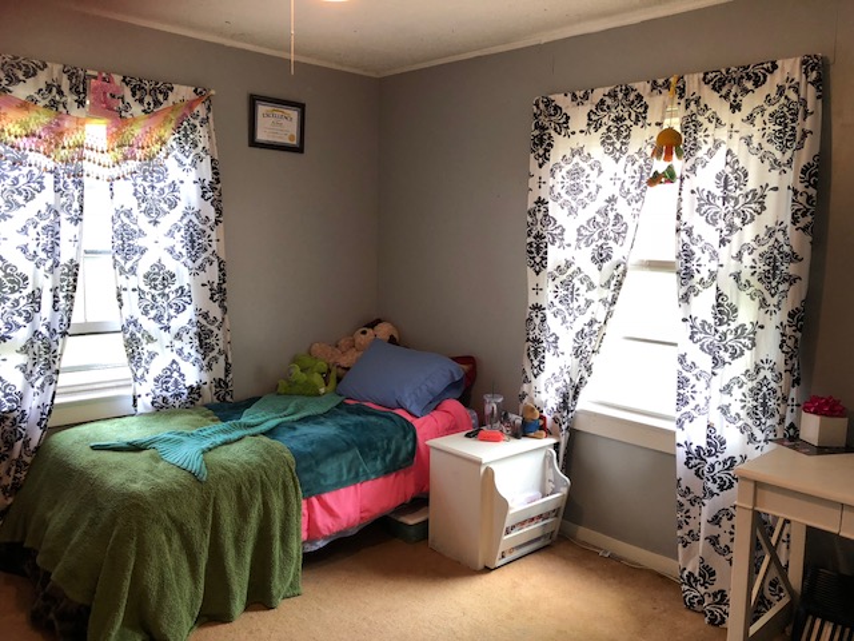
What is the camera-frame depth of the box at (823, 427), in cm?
247.5
